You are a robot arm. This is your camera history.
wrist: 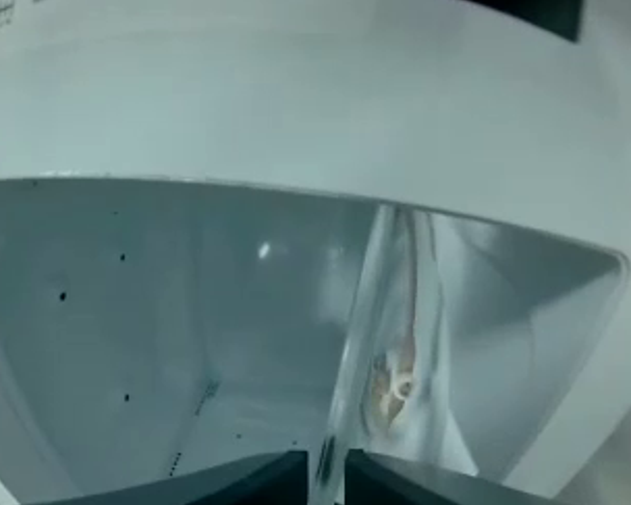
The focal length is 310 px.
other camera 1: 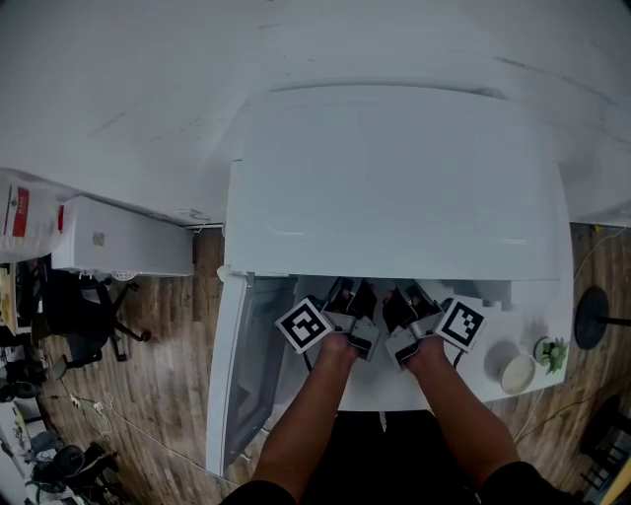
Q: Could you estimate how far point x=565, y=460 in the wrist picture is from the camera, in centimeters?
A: About 5.4 cm
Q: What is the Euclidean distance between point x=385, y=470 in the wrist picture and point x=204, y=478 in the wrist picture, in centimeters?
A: About 4.1 cm
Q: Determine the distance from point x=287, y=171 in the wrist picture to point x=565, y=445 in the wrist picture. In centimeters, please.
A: About 8.5 cm
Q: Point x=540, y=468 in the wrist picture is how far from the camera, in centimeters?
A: About 5.6 cm
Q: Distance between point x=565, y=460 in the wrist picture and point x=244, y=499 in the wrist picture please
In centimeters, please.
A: About 7.8 cm
